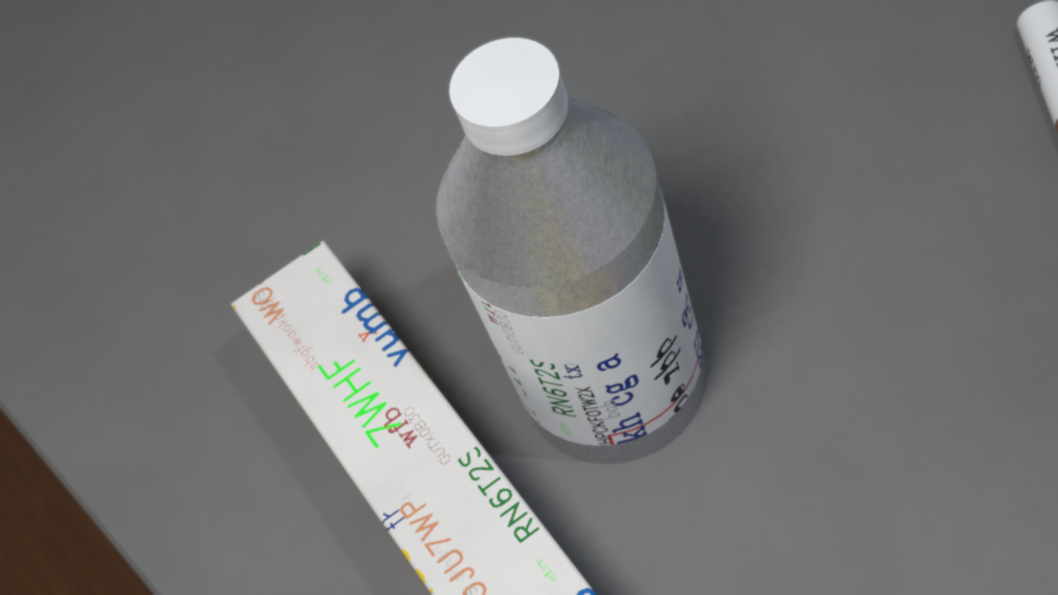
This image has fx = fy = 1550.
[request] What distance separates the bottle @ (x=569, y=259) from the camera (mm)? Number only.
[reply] 436
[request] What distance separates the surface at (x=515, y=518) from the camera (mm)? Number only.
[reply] 486
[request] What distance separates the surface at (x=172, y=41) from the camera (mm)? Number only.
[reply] 695
